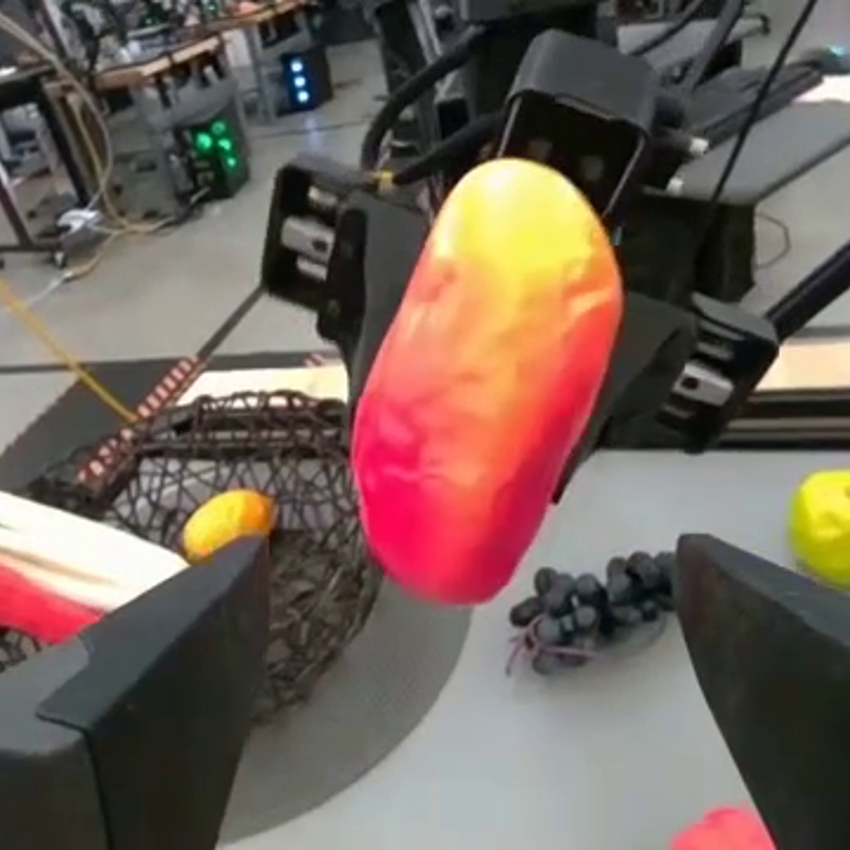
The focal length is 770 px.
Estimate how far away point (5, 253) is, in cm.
483.3
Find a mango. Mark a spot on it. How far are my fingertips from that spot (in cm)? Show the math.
Where the fingertips would meet: pixel (478, 566), depth ≈ 11.0 cm
Mango: pixel (473, 473), depth ≈ 19.1 cm
Forward = object depth - fingertip depth = 19.1 - 11.0 = 8.1 cm
Right of the fingertips ≈ 0.6 cm
Down from the fingertips ≈ -0.9 cm
Straight-line distance = sqrt(forward^2 + right^2 + down^2) = sqrt(8.1^2 + 0.6^2 + (-0.9)^2) = 8.2 cm
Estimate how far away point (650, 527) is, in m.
0.57
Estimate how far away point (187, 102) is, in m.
5.20
